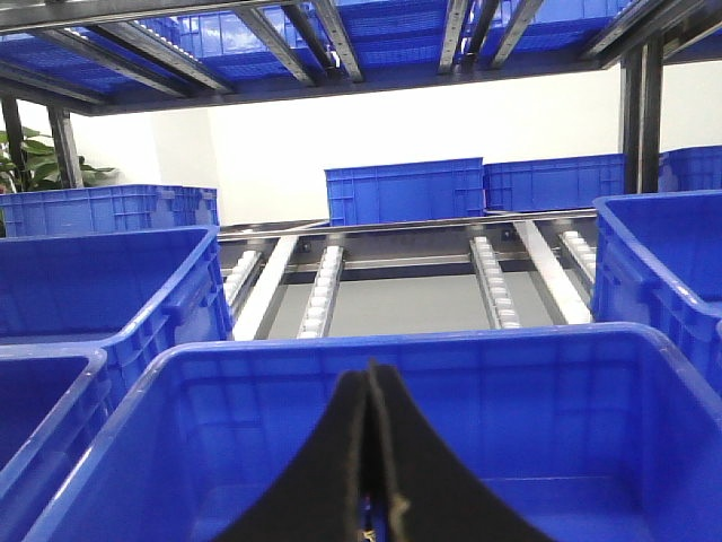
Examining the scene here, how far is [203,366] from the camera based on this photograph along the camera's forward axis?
0.491 meters

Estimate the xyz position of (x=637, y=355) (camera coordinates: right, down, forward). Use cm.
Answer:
(21.9, 7.7, 44.8)

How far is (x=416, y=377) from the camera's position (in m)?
0.478

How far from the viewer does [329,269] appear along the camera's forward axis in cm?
101.5

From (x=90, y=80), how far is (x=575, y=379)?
183.6 centimetres

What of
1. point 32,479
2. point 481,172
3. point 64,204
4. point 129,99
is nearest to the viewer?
point 32,479

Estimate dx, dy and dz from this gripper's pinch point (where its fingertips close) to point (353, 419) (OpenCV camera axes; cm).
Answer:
(-0.3, -0.5, -2.6)

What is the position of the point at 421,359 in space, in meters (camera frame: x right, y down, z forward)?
(0.048, 0.085, 0.470)

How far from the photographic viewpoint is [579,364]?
0.462 m

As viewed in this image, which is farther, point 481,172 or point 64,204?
point 64,204

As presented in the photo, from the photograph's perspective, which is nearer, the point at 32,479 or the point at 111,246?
the point at 32,479

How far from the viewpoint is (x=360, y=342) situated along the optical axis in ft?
1.549

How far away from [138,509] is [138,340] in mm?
177

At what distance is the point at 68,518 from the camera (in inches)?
13.31

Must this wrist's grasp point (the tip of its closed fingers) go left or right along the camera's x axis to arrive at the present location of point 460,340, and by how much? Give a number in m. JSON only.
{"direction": "right", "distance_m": 0.079}

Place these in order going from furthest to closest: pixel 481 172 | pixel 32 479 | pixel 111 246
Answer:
pixel 481 172 → pixel 111 246 → pixel 32 479

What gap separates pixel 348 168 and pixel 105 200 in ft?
2.221

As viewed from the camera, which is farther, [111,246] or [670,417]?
[111,246]

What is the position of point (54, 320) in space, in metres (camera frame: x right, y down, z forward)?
(-0.487, 0.095, 0.873)

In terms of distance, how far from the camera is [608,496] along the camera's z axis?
48.8 cm

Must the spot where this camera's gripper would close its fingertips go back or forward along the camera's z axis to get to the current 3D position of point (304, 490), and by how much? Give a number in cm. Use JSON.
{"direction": "back", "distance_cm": 4.5}

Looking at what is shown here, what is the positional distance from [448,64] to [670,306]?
53.57 inches

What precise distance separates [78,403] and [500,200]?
1369 millimetres

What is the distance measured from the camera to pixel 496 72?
5.898 feet

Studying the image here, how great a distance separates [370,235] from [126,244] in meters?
0.465

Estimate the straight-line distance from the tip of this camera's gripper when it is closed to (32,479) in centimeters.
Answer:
37.8

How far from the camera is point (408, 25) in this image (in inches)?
56.82
